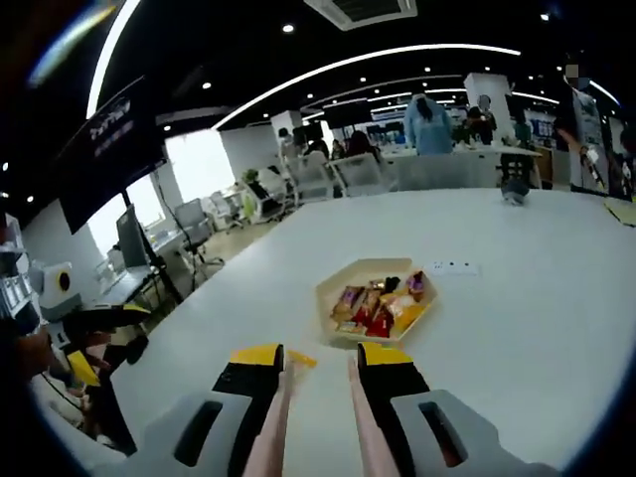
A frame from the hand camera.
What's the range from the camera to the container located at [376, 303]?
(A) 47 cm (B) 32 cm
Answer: B
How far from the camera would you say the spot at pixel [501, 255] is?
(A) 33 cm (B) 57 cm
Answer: A
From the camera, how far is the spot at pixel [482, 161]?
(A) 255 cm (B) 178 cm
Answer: B
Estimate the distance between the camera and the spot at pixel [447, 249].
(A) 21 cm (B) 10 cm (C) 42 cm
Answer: C
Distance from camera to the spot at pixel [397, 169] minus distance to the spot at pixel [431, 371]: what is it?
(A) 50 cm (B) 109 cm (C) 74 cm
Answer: C
